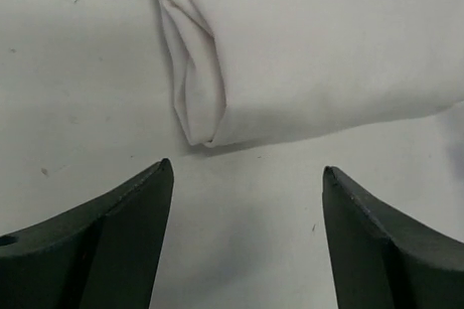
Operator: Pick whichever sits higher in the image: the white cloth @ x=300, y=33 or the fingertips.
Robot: The white cloth @ x=300, y=33.
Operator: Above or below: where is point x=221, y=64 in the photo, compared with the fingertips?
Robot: Above.
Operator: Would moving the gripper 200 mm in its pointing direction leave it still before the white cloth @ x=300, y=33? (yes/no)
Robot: No.
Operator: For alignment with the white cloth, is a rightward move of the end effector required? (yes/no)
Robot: Yes.
